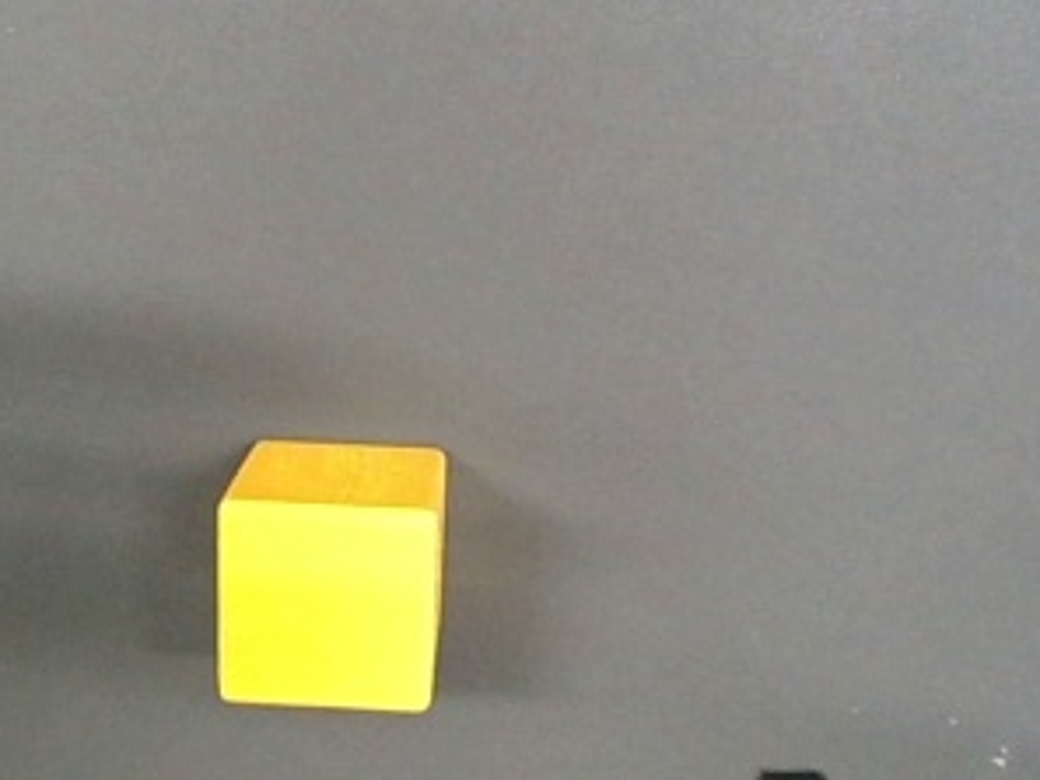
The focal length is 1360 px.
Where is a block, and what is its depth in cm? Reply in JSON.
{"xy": [330, 582], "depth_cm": 31.0}
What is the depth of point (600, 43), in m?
0.330
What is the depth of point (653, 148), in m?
0.335
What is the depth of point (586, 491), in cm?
35.4
